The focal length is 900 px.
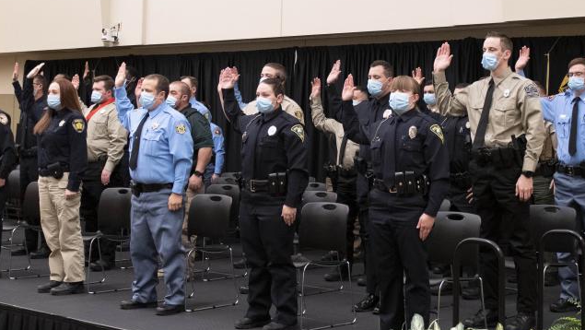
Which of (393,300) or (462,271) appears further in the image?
(462,271)

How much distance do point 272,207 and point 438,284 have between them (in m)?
1.21

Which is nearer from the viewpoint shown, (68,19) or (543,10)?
(543,10)

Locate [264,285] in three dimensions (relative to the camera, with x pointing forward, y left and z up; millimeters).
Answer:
(6126, 189, -820)

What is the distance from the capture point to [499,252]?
4199 mm

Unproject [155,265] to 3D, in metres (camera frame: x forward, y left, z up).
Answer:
(6.74, 1.03, -0.75)

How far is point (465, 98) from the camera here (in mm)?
6103

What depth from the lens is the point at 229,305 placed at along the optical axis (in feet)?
22.6

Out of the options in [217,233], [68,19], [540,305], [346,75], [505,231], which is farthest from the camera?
[68,19]

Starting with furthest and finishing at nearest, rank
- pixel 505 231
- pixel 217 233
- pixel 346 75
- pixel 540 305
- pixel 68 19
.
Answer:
1. pixel 68 19
2. pixel 346 75
3. pixel 217 233
4. pixel 505 231
5. pixel 540 305

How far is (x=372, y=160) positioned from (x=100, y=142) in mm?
3950

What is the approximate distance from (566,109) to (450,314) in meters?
1.73

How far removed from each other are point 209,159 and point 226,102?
1181 millimetres

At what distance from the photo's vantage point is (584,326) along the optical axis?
4465 millimetres

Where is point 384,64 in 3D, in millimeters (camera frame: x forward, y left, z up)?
(6387, -656, 711)

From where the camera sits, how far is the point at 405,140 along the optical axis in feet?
17.5

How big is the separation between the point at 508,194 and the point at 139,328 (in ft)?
8.41

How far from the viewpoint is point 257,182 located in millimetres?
6016

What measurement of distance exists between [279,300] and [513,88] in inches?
81.2

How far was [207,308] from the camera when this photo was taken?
6.74 metres

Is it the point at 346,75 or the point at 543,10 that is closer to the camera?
the point at 543,10

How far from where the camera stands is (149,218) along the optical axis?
259 inches

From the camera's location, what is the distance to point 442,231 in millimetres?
5676
